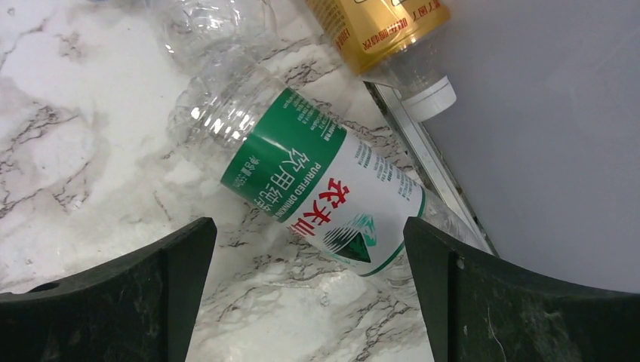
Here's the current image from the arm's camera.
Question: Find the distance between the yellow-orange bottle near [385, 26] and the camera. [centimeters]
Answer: Around 17.1 centimeters.

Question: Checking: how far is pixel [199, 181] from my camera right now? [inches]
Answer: The depth is 7.9 inches.

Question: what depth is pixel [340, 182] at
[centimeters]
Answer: Estimated at 14.5 centimeters.

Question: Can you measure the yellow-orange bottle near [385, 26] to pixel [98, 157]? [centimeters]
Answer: I get 17.8 centimeters.

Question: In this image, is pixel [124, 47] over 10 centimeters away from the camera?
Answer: Yes.

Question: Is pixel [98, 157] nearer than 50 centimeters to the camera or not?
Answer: Yes.

